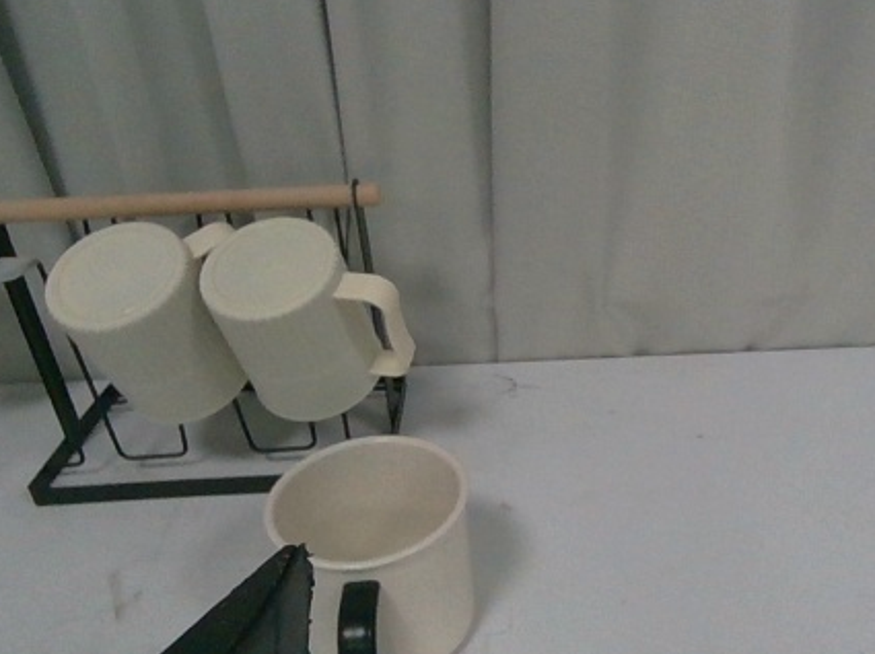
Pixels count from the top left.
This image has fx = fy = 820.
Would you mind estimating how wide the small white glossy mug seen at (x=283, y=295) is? about 84 mm
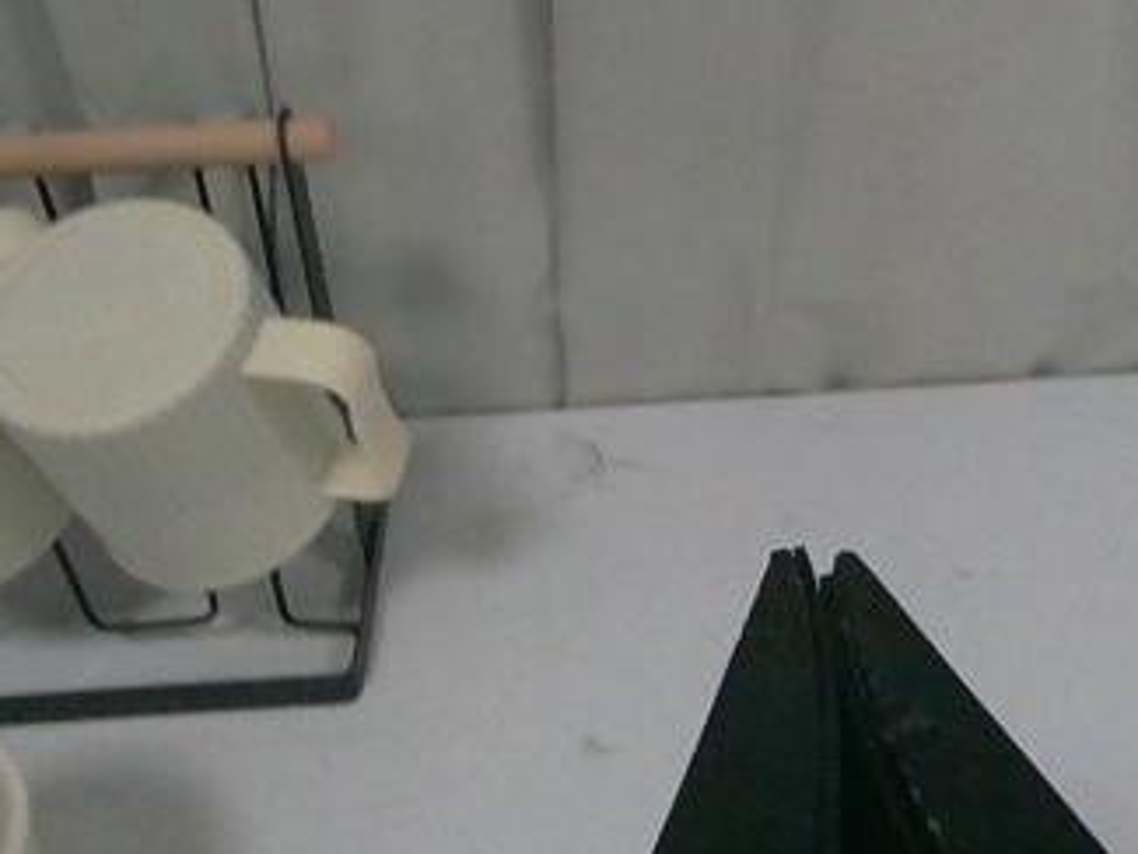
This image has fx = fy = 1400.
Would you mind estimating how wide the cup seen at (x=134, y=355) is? about 71 mm
